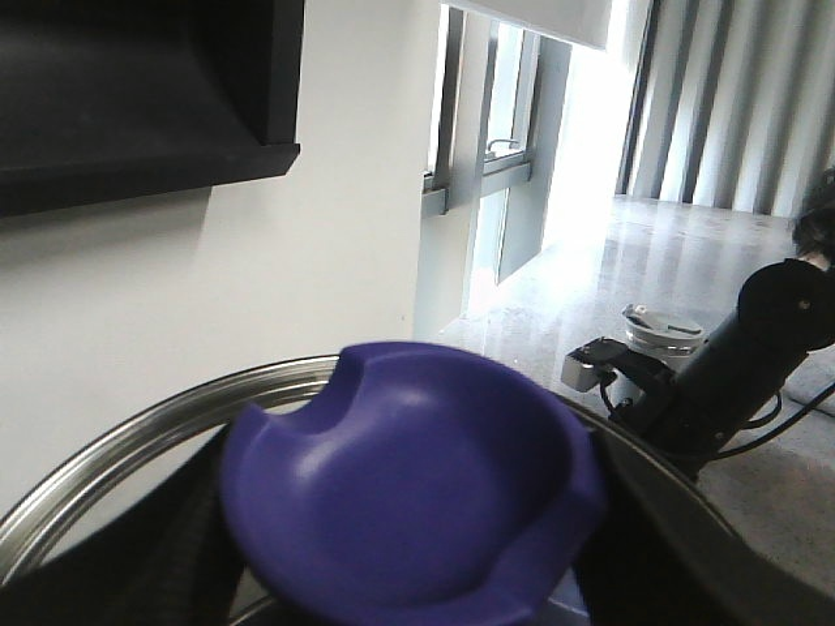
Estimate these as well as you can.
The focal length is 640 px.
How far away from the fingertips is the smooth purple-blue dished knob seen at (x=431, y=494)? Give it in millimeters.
Close to 20 millimeters.
